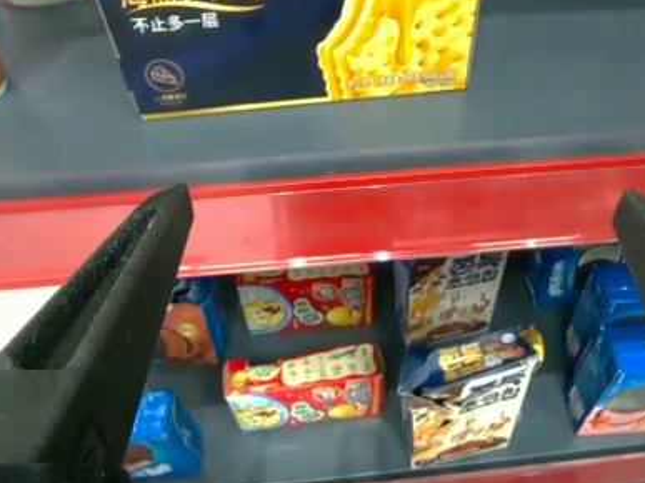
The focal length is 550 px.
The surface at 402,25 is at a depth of 0.242 m.
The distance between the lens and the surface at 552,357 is 0.603 m.
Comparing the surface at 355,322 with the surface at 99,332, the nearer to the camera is the surface at 99,332.
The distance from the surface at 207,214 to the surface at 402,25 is 0.121 m.
